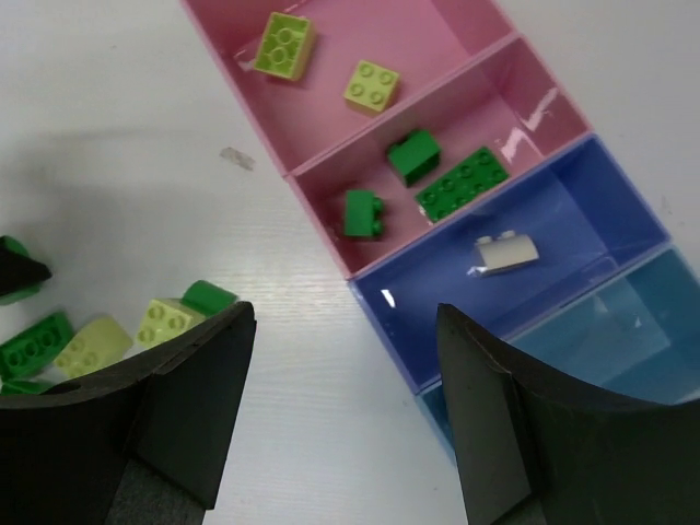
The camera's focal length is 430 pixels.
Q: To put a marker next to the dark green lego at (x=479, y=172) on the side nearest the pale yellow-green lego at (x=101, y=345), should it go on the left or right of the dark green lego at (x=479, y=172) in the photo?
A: left
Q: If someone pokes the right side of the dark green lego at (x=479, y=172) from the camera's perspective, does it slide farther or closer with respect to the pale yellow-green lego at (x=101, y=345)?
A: closer
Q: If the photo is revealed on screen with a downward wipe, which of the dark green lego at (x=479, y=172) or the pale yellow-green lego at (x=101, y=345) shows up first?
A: the dark green lego
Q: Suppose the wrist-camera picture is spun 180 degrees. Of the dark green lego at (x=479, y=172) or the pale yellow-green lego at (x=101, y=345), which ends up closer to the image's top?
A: the pale yellow-green lego
